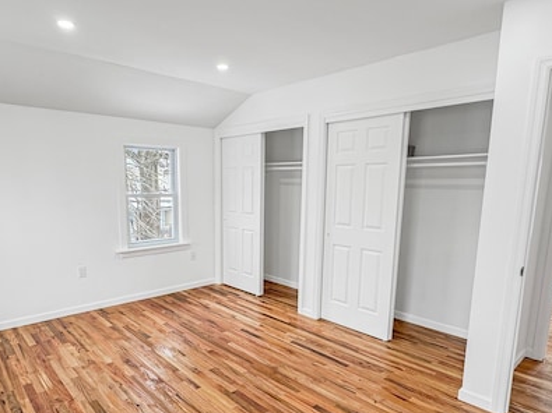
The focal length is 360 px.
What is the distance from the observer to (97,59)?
3152 mm

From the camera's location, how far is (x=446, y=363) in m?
3.02

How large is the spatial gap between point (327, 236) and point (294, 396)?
1.80m

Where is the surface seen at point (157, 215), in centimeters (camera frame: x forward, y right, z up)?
(472, -160, -14)

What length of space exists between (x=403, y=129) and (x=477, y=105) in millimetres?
743

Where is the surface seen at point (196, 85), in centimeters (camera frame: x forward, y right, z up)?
(399, -88, 127)

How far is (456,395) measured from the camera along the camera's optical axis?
256cm

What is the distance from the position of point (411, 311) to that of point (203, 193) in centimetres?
304

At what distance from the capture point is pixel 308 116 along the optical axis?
12.8 ft

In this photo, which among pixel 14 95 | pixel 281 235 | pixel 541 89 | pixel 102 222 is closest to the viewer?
pixel 541 89

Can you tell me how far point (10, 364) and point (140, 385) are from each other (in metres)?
1.19

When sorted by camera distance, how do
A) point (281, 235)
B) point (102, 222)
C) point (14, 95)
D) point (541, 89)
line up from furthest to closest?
1. point (281, 235)
2. point (102, 222)
3. point (14, 95)
4. point (541, 89)

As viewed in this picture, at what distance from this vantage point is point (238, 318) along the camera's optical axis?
3905 millimetres

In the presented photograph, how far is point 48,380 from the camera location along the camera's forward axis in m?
2.49

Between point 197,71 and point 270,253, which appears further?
point 270,253

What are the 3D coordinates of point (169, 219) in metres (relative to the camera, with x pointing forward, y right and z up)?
(4.85, -1.47, -0.20)

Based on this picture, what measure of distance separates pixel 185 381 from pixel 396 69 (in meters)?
3.07

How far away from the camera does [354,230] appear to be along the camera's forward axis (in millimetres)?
3675

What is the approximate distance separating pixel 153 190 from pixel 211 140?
1093mm

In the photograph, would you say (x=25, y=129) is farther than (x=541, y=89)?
Yes

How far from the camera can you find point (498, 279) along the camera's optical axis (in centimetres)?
243

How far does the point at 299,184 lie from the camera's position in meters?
5.03
